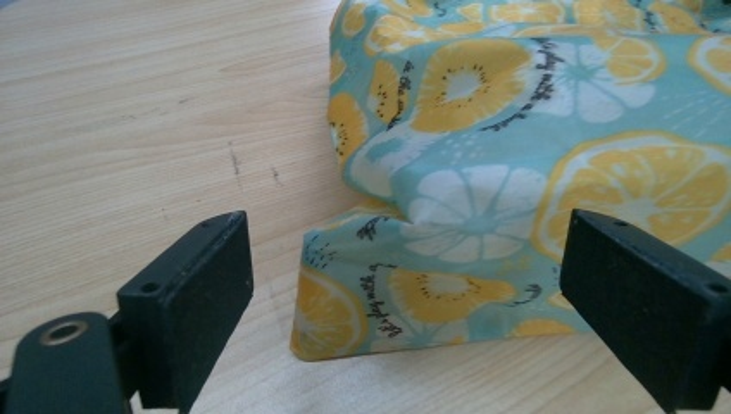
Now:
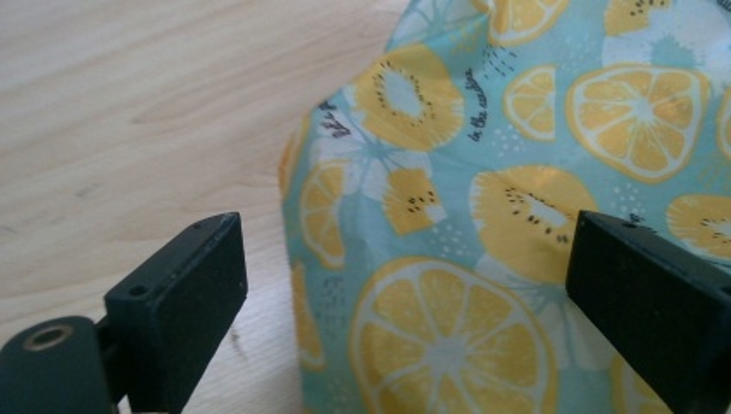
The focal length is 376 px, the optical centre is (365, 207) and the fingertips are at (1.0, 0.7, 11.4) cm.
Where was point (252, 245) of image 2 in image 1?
[293, 130]
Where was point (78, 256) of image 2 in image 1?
[175, 130]
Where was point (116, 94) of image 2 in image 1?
[211, 58]
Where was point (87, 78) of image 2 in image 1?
[193, 50]
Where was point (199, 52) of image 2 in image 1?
[267, 41]
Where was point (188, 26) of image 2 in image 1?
[262, 30]
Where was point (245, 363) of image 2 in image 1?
[283, 187]
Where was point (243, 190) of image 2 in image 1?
[290, 103]
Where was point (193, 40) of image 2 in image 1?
[265, 36]
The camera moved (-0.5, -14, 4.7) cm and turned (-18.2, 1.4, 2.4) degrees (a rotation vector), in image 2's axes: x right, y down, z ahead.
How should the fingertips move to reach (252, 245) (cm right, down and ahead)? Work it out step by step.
Match in image 1: (293, 130)
Lens distortion: small
Without the rotation = (293, 130) rotated by (18.2, -1.4, -2.4) degrees = (267, -5)
Shift in y = -5 - 245 = -250 px
Pixels from centre = -5 - 207 = -212 px
Depth = (focal length × move down - pixels from centre × move ahead) / shift = (376 × (-14) - (-212) × 4.7) / (-250) = (-5264 - (-996.4)) / (-250) = -4267.6 / (-250) = 17.1 cm
Right of the camera = (x - centre x) × depth / focal length = (252 - 365) × 17.1 / 376 = -5.1 cm
Down from the camera = (y - centre y) × depth / focal length = (245 - 207) × 17.1 / 376 = 1.7 cm
Offset = (right, down, depth) - fingertips = (-5.1, 1.7, 17.1) - (1.0, 0.7, 11.4) = (-6.1, 1.0, 5.7) cm
Is that point where the fingertips would close? no
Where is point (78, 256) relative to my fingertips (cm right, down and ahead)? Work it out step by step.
Match in image 1: (175, 130)
Lens distortion: small
Without the rotation = (175, 130) rotated by (18.2, -1.4, -2.4) degrees = (132, 0)
Shift in y = 0 - 256 = -256 px
Pixels from centre = 0 - 207 = -207 px
Depth = (focal length × move down - pixels from centre × move ahead) / shift = (376 × (-14) - (-207) × 4.7) / (-256) = (-5264 - (-972.9)) / (-256) = -4291.1 / (-256) = 16.8 cm
Right of the camera ≈ -13.0 cm
Down from the camera ≈ 2.2 cm
Offset = (right, down, depth) - fingertips = (-13.0, 2.2, 16.8) - (1.0, 0.7, 11.4) = (-14.0, 1.5, 5.4) cm
Is that point where the fingertips would close? no
